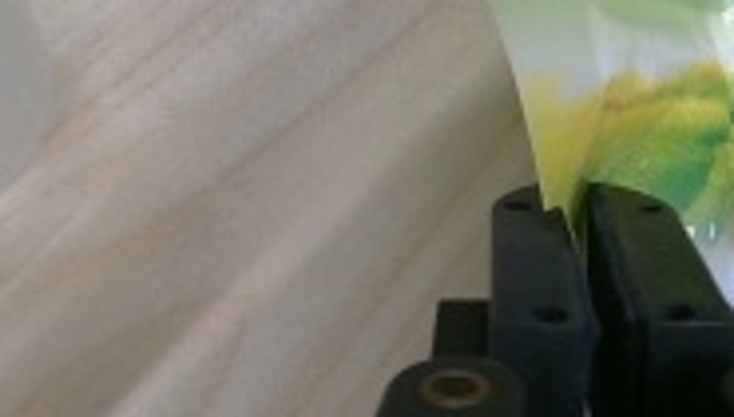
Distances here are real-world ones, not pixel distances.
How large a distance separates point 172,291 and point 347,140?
3.3cm

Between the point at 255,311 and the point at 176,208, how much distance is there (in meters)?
0.019

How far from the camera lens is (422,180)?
132 millimetres

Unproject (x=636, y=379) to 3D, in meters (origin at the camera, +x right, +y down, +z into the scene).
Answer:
(0.025, 0.016, 0.077)

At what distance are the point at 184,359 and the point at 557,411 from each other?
0.198ft

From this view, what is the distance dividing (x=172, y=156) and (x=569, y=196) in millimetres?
59

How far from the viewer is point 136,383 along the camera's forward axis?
0.122 meters

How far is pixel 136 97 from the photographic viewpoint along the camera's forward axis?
13.2cm

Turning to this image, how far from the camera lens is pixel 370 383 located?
4.85 inches

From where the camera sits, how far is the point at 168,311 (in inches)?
4.91

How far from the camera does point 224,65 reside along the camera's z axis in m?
0.134

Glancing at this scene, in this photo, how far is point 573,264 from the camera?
0.090 meters

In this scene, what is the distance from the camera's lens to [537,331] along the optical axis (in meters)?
0.079

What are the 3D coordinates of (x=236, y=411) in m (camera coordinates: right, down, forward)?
(-0.017, 0.028, 0.122)

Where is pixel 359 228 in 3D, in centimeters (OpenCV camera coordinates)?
(-0.1, 0.3, 12.9)

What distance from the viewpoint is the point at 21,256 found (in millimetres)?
126

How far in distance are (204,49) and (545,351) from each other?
7.8 cm
